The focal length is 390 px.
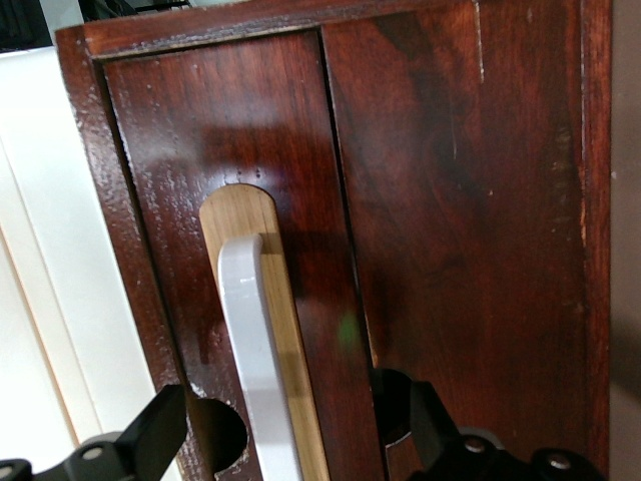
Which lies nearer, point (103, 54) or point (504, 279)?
point (103, 54)

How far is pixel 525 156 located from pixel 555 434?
0.441 ft

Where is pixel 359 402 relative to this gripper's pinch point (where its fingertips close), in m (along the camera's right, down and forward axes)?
(0.028, 0.018, 0.011)

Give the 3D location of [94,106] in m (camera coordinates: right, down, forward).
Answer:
(-0.084, -0.051, 0.141)

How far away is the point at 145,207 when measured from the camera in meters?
0.152

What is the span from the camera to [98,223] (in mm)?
153

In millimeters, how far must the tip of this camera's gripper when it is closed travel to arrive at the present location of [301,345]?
11

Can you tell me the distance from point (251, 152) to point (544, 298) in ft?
0.458

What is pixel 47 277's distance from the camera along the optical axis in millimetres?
156

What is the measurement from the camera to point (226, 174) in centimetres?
15.1

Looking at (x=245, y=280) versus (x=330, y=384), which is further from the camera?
(x=330, y=384)

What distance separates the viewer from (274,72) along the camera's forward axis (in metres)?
0.142

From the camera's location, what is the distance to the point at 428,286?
0.542ft

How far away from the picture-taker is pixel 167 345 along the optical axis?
6.48 inches

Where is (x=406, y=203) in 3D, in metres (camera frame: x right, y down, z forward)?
(0.033, -0.017, 0.157)

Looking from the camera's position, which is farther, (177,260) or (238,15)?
(177,260)

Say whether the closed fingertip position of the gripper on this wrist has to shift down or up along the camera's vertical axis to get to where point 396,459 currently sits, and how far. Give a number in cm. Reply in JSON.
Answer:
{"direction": "down", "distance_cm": 4.8}

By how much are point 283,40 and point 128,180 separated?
0.079 meters

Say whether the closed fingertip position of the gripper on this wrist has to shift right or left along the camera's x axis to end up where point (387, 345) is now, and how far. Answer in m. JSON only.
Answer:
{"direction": "right", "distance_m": 0.040}

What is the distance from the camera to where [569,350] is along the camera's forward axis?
17.7 cm

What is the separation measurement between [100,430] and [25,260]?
0.269 feet

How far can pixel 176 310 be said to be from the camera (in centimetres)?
16.2

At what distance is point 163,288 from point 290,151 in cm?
7.6

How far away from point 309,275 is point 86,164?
9.6cm

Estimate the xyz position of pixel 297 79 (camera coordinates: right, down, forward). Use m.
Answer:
(-0.010, -0.062, 0.143)
